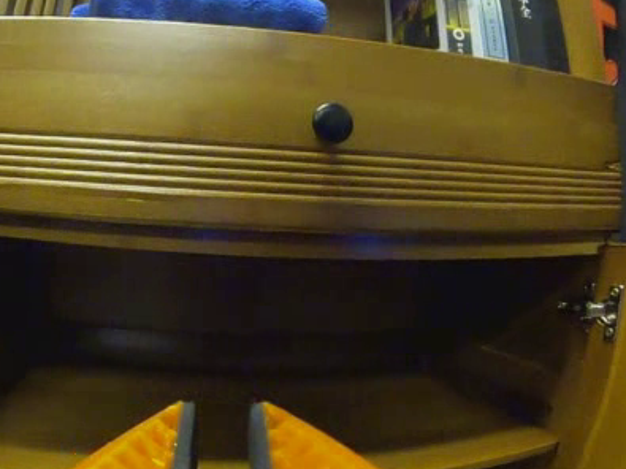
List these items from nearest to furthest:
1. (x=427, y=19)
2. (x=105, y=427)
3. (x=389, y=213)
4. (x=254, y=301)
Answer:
(x=389, y=213) < (x=105, y=427) < (x=427, y=19) < (x=254, y=301)

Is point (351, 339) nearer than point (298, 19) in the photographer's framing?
No

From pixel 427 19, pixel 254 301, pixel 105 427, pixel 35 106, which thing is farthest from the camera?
pixel 254 301

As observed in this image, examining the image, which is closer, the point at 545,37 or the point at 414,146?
the point at 414,146

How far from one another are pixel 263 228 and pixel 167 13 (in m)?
0.192

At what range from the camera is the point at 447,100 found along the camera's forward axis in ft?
1.091

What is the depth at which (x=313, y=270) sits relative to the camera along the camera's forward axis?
2.125 feet

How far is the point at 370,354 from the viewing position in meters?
0.666

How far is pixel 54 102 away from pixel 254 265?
0.393m

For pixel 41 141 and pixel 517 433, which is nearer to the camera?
pixel 41 141

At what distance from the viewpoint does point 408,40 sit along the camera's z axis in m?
0.582

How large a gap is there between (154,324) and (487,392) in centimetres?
41.1

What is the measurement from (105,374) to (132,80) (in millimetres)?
431

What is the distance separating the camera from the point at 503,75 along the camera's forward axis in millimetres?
344

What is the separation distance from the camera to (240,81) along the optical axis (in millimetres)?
298

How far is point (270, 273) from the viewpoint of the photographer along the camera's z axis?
25.01 inches

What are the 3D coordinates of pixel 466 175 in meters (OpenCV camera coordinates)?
(0.106, -0.043, 0.335)

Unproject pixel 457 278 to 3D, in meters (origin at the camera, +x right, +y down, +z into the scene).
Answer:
(0.180, 0.064, 0.614)

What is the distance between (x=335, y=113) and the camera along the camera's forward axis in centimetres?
30.1

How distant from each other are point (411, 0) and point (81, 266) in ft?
1.839

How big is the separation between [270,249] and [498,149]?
0.588 feet

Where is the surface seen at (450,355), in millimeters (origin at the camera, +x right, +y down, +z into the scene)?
(178, 177, 617)

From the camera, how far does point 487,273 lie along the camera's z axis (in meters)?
0.549
